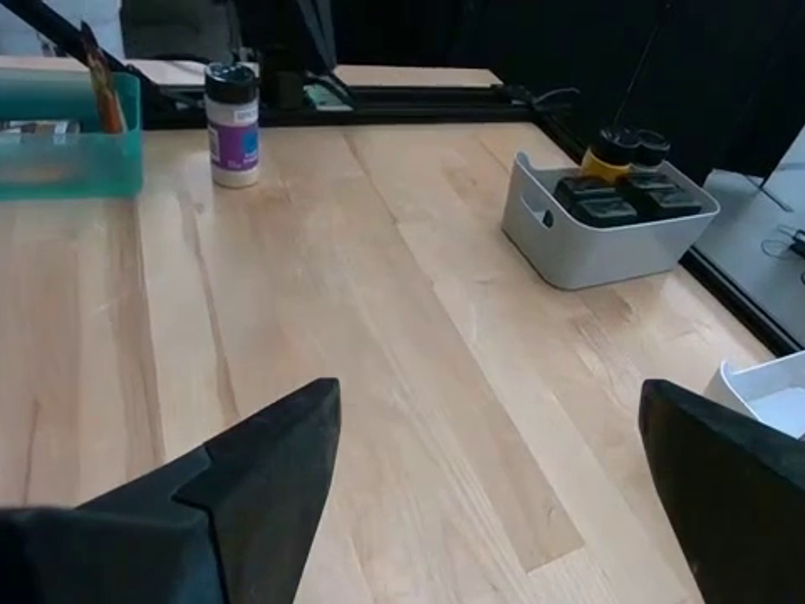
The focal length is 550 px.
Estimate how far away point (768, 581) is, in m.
0.07
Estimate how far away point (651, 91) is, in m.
1.68
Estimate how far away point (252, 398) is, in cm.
38.4
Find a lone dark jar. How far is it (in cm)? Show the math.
Pixel: (235, 123)
Edge pixels: (230, 64), (235, 186)
Size in the image = √((235 - 230)² + (186 - 64)²) = 122 px
Real size ≈ 11.5 cm
Depth = focal length · real size / size in the image = 550 · 11.5 / 122 = 51.8 cm
